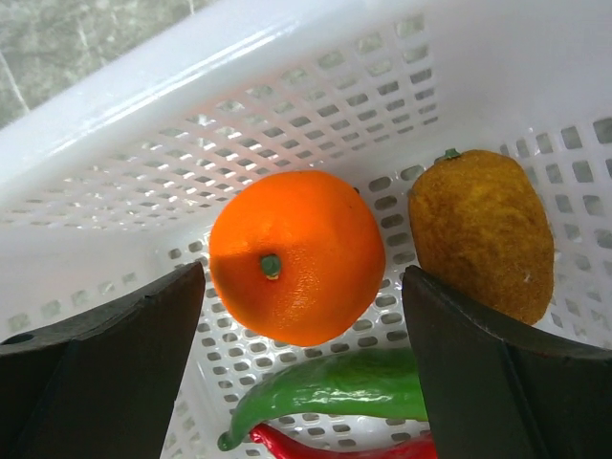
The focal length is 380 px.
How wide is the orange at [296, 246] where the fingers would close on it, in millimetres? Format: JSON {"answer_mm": 68}
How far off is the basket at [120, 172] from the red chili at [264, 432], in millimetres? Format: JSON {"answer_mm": 172}
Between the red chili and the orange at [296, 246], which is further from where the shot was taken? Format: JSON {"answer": "red chili"}
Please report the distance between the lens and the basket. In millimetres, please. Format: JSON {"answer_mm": 132}
